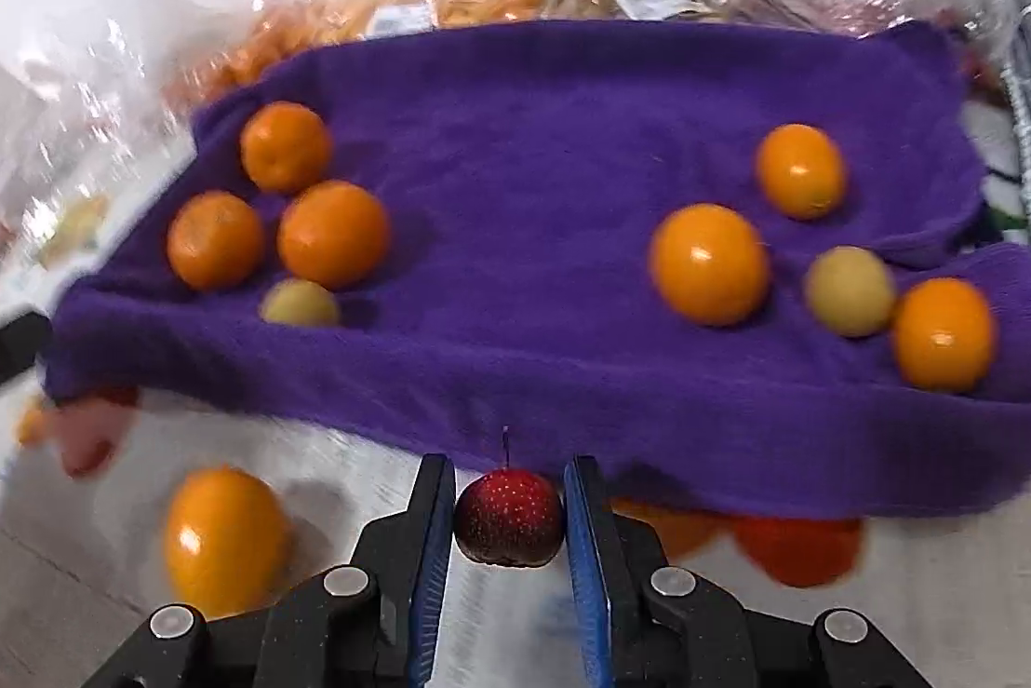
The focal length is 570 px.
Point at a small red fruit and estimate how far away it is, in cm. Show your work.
Pixel: (508, 518)
Opposite edges: (482, 563), (541, 475)
Apparent size = sqrt((541 - 482)**2 + (563 - 475)**2) = 106 px
Actual size ~ 2.2 cm
Distance from the camera = focal length * actual size / apparent size = 570 * 2.2 / 106 = 11.8 cm
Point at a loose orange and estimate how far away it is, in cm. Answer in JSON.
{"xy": [226, 536], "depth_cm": 12.2}
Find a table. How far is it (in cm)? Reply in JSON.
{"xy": [917, 634], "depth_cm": 9.7}
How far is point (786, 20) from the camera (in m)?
0.248
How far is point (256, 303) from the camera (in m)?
0.207
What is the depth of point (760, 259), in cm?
14.9
